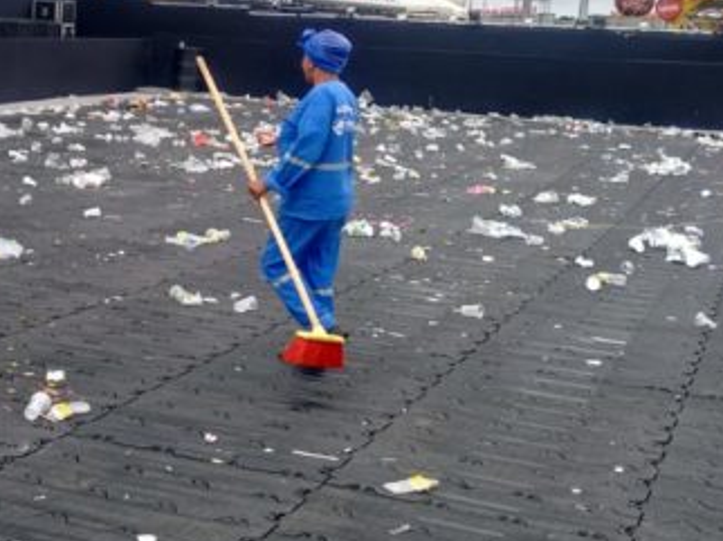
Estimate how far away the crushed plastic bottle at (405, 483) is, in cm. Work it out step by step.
Endpoints: (380, 489), (439, 481)
Actual size ≈ 25.1 cm
Size in pixels = √((439 - 380)² + (489 - 481)²) = 60 px
Focal length ≈ 1240 px
Distance from the camera = focal length · actual size / size in pixels = 1240 · 25.1 / 60 = 518.7 cm
